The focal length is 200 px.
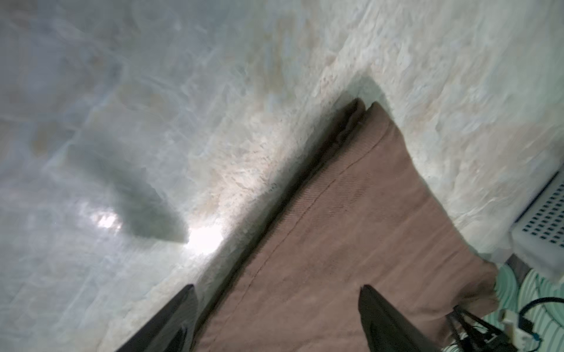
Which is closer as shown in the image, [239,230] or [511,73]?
[239,230]

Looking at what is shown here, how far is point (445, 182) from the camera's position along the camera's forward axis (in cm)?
22.0

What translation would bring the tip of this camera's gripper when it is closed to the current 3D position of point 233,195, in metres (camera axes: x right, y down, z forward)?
(-0.024, -0.044, 0.014)

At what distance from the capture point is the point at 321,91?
0.350 ft

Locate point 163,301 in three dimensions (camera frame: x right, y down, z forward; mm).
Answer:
(-67, 67, 117)

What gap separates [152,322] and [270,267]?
79 millimetres

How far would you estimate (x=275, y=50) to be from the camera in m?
0.088

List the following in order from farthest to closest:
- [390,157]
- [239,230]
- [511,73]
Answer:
[511,73], [390,157], [239,230]

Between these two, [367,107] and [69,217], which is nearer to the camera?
[69,217]

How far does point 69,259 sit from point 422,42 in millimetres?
217

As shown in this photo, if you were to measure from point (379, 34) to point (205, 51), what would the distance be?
3.71 inches

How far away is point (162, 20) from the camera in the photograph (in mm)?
69

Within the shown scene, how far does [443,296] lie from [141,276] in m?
0.525

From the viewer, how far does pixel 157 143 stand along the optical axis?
83 mm

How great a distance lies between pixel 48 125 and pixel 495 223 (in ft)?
2.039

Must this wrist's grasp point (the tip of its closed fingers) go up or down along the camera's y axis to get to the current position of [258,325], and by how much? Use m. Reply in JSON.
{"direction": "down", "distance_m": 0.056}

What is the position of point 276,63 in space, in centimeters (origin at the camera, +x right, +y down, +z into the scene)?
(-0.1, -5.1, 9.1)

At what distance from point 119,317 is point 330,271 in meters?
0.146

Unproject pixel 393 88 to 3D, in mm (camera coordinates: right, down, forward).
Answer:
(75, -57, 129)

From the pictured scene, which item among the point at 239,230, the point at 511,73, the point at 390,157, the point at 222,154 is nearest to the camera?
the point at 222,154

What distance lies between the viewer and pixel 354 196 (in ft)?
0.472

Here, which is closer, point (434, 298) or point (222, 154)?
point (222, 154)

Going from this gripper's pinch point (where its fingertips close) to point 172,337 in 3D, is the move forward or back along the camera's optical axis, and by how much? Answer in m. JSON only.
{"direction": "back", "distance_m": 0.022}

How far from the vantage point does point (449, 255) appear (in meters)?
0.302

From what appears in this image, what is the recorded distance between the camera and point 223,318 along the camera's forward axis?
13.7cm

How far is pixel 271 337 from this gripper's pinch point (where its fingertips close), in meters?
0.110

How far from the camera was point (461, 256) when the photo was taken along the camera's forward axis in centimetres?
33.1
